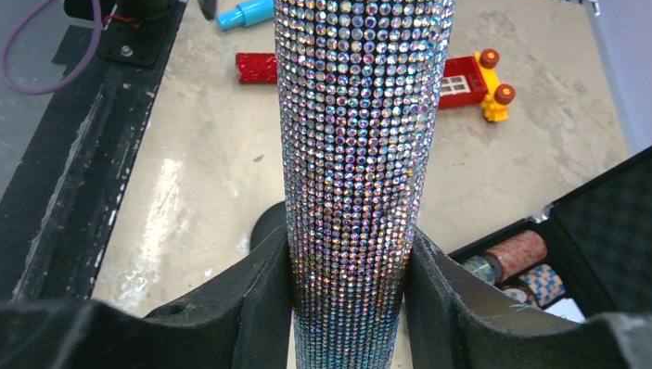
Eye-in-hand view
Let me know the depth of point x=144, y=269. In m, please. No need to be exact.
0.44 metres
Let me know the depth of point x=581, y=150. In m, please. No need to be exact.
0.59 metres
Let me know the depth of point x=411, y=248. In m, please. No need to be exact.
0.11 metres
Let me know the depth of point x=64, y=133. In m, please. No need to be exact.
0.48 metres
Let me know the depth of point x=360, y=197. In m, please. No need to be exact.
0.09 metres
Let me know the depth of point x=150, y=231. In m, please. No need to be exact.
0.45 metres
